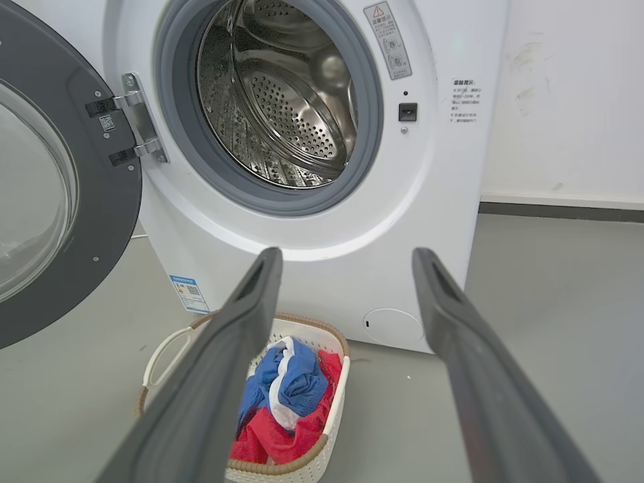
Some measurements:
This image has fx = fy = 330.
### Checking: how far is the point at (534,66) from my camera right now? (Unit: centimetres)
77.7 centimetres.

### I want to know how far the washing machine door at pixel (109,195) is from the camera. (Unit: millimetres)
510 millimetres.

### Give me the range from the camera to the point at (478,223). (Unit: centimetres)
101.3 centimetres.

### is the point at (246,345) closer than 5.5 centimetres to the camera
No.

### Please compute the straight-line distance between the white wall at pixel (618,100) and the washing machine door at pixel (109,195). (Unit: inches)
44.3 inches.

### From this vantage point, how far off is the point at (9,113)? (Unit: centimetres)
39.6 centimetres.

